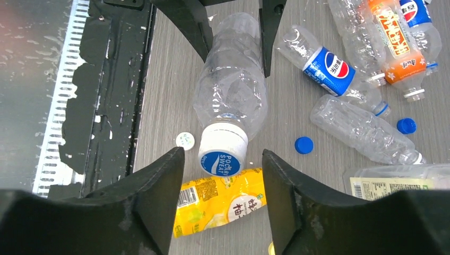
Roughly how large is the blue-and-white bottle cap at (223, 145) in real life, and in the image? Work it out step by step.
Physical span ≈ 3.4 cm
Endpoints: (218, 175), (227, 123)
Span in pixels = √((227 - 218)² + (175 - 123)²) = 53 px
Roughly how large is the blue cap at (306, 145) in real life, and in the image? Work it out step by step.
Physical span ≈ 3.3 cm
Endpoints: (294, 145), (313, 145)
Span in pixels = 313 - 294 = 19 px
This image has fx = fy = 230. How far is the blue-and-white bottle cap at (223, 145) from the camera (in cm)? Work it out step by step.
Depth = focal length · physical span / span in pixels = 230 · 3.4 / 53 = 14.8 cm
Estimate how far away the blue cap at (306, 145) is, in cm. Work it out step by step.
Depth = focal length · physical span / span in pixels = 230 · 3.3 / 19 = 39.9 cm
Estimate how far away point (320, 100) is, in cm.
40.4
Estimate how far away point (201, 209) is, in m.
0.31
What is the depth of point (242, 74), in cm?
17.3
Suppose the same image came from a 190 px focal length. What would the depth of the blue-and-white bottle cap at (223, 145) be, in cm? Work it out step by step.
Depth = focal length · physical span / span in pixels = 190 · 3.4 / 53 = 12.2 cm
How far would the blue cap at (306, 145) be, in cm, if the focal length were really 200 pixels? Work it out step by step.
Depth = focal length · physical span / span in pixels = 200 · 3.3 / 19 = 34.7 cm
